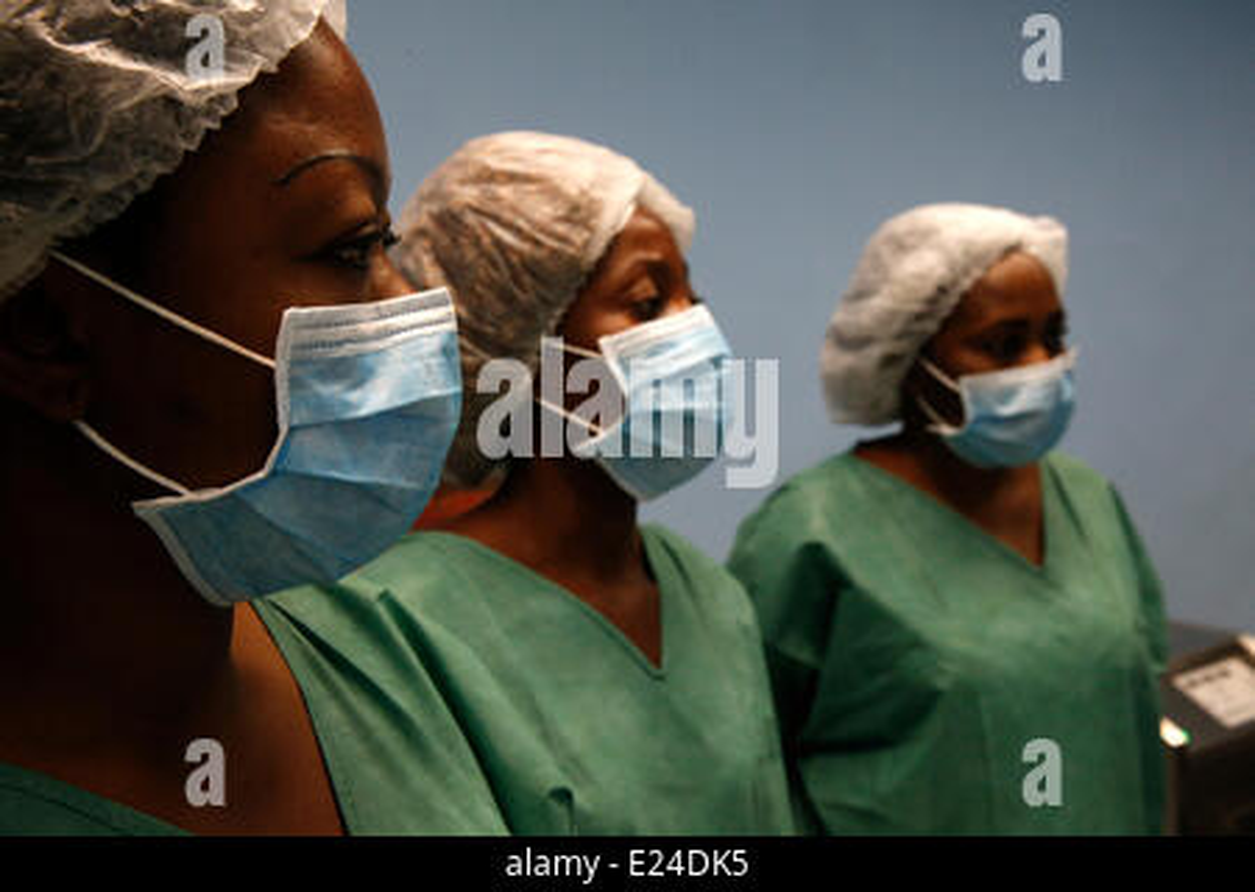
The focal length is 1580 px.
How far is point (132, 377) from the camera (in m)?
0.715
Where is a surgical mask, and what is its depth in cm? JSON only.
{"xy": [319, 450], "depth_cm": 74.2}
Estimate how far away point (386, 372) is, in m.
0.752
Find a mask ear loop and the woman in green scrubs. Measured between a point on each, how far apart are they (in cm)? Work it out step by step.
Mask ear loop: pixel (163, 313), depth ≈ 71.0 cm
Woman in green scrubs: pixel (561, 536), depth ≈ 106.2 cm
Offset in the image plane ≈ 20.4 cm
Depth offset = 106.2 - 71.0 = 35.2 cm
Straight-line distance = √(offset in the image plane² + depth offset²) = √(20.4² + 35.2²) = 40.7 cm
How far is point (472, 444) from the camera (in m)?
1.075
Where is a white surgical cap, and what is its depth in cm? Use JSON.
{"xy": [520, 246], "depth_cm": 103.1}
